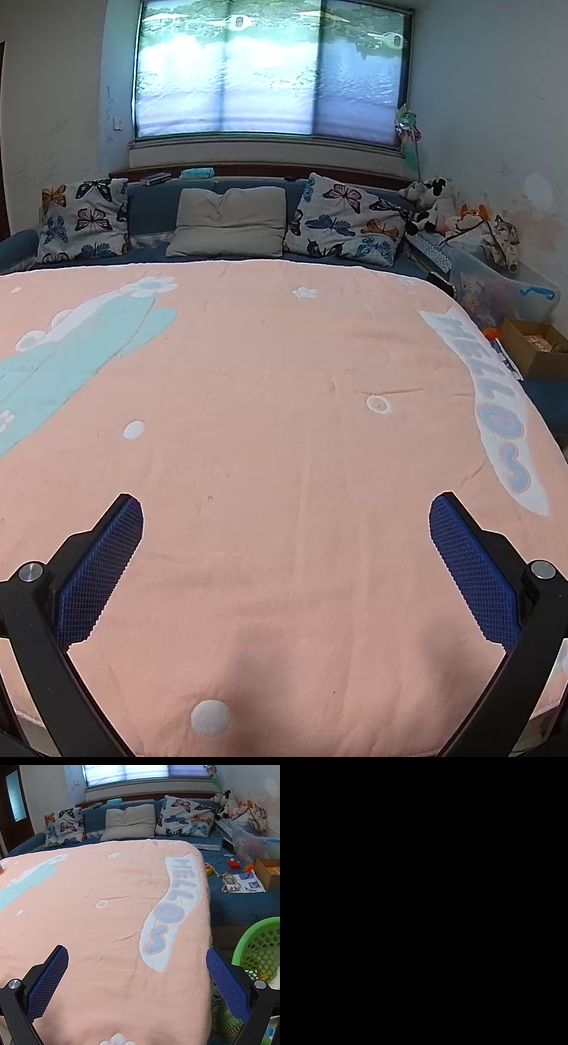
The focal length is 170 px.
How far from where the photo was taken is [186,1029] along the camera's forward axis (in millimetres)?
161

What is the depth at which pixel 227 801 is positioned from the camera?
1408mm

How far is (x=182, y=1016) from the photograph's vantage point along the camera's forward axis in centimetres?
17.5

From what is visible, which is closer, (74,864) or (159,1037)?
(159,1037)

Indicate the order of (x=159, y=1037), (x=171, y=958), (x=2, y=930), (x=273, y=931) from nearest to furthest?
(x=159, y=1037) < (x=171, y=958) < (x=273, y=931) < (x=2, y=930)

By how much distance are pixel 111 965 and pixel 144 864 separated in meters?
0.326

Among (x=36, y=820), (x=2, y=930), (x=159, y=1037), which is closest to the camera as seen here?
(x=159, y=1037)

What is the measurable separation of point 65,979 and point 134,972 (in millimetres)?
107

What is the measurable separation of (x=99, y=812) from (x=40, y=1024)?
2.180 metres

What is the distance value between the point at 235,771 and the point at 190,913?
1.956 metres

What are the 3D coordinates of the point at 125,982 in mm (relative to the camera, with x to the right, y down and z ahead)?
(-19, 108, 222)

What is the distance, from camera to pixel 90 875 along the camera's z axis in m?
0.481

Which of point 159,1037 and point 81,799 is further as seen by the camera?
point 81,799

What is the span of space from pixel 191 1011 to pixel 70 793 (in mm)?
2610

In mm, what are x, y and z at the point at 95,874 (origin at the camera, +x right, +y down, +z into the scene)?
(-125, -86, 480)

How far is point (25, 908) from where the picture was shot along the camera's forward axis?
1.290ft

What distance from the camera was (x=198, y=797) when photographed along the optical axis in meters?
1.866

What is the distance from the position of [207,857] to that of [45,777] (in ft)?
7.750

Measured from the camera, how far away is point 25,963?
251mm

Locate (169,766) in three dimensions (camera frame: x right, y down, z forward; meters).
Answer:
(0.456, -2.097, 1.990)

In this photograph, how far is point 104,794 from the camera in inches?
90.91

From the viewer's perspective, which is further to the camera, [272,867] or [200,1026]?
[272,867]

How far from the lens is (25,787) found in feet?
5.697
